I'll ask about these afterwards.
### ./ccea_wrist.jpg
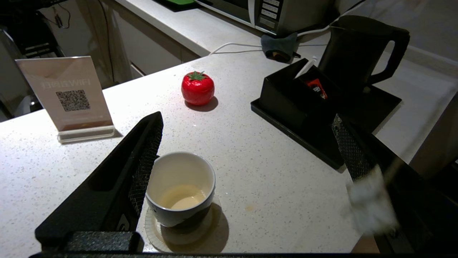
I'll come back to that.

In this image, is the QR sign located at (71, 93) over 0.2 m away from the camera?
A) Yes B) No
A)

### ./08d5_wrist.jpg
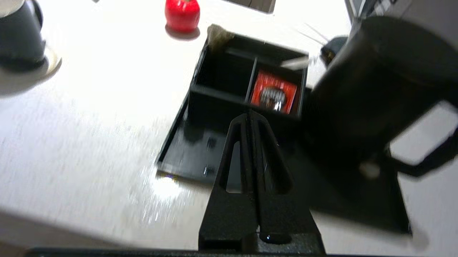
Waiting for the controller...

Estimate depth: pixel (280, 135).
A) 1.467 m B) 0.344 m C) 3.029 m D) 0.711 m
B)

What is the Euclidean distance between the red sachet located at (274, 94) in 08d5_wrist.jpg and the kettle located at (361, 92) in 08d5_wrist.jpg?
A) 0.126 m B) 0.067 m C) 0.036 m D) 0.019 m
A)

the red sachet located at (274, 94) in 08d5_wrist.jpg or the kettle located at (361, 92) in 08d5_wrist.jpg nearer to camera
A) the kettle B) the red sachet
A)

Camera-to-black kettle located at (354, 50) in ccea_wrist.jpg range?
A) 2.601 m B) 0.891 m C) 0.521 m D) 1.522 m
C)

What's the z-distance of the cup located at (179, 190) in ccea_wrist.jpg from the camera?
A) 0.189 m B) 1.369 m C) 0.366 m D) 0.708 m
C)

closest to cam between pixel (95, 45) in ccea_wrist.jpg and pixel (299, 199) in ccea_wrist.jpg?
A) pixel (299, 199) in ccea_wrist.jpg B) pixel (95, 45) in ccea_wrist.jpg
A)

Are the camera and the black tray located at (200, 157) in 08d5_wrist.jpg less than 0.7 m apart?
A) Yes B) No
A)

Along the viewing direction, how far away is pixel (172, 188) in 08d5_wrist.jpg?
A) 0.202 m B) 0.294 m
B)

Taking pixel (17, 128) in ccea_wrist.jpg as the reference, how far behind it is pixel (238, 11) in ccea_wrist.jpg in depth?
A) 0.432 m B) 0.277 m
A)

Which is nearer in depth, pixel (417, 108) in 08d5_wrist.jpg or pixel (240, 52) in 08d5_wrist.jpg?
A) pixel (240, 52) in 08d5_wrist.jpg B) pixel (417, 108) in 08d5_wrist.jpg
B)

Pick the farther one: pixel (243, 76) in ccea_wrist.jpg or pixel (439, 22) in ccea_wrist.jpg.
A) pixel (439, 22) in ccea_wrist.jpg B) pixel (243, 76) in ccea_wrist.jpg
A)

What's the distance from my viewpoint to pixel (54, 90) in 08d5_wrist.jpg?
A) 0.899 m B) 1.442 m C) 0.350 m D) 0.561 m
C)

